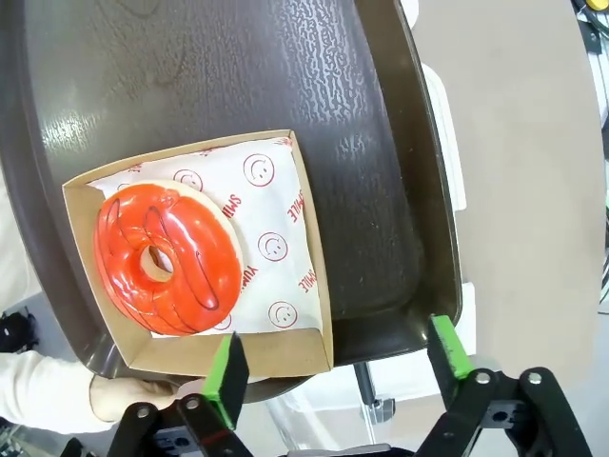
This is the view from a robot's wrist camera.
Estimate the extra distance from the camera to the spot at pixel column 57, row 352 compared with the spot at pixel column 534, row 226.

~1552 mm

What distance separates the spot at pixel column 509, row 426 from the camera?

~88 mm

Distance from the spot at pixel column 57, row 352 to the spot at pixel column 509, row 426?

~2739 mm

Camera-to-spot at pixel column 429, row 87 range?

~339 mm

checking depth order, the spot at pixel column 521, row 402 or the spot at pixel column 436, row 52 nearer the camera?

the spot at pixel column 521, row 402

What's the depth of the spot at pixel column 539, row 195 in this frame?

~376 mm

